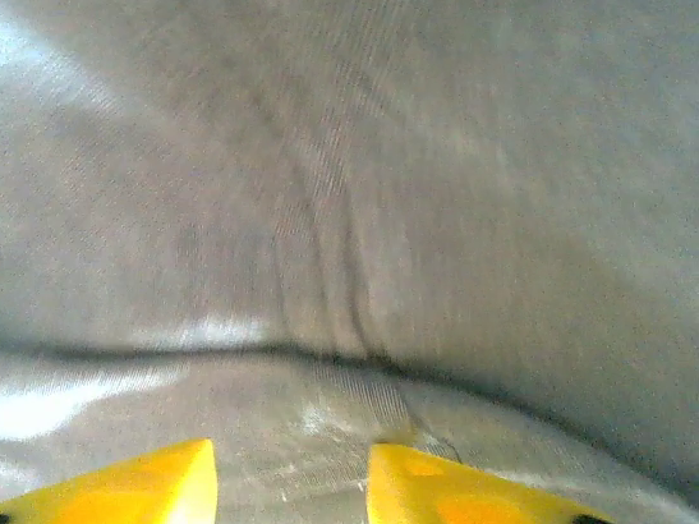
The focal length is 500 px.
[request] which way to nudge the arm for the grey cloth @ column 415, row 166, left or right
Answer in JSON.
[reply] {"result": "right"}
